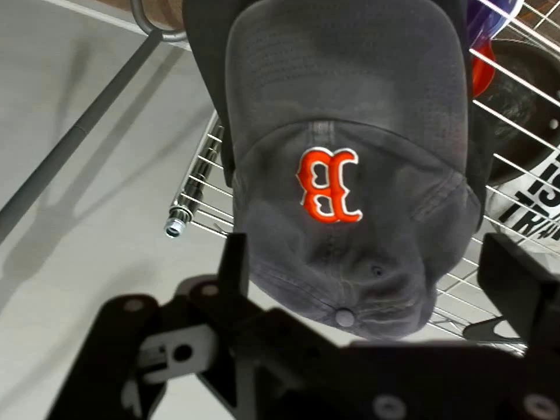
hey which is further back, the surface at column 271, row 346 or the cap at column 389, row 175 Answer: cap at column 389, row 175
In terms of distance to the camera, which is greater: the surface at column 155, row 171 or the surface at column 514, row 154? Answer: surface at column 155, row 171
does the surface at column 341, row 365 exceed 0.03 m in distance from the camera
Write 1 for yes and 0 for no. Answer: 1
